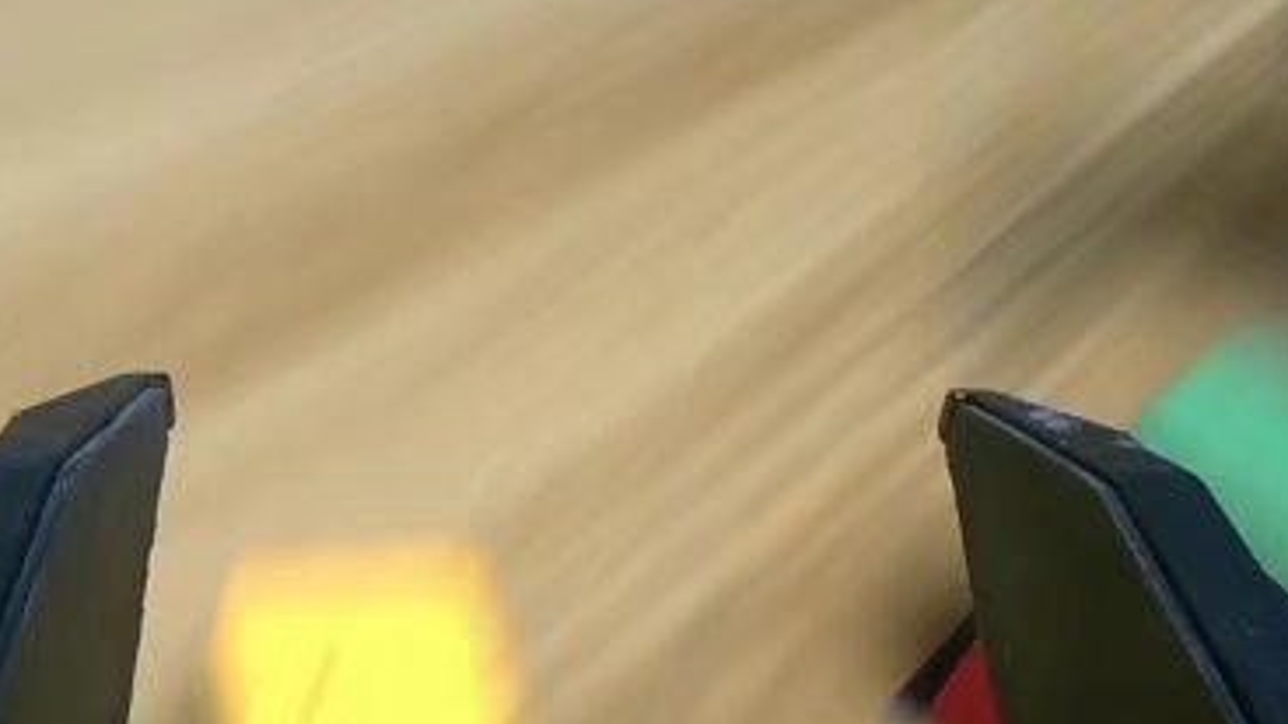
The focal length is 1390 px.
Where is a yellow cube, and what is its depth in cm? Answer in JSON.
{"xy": [365, 683], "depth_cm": 19.5}
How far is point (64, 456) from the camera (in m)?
0.10
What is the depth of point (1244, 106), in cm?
42.9
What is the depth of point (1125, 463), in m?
0.10
